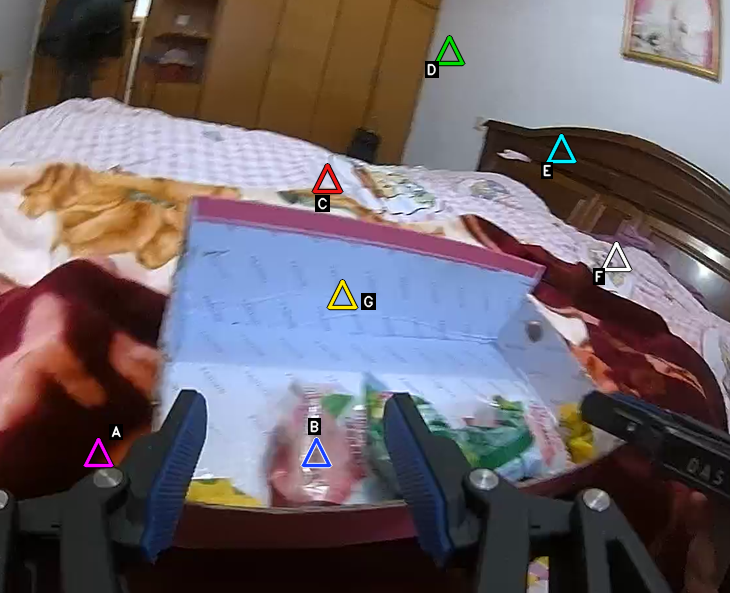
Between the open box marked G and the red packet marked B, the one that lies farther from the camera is the open box.
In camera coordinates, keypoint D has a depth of 264.9 centimetres.
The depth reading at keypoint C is 82.6 centimetres.
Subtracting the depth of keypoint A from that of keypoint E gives 166.5 centimetres.
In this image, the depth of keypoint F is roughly 121.8 centimetres.
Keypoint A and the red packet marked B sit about 9.9 centimetres from each other.
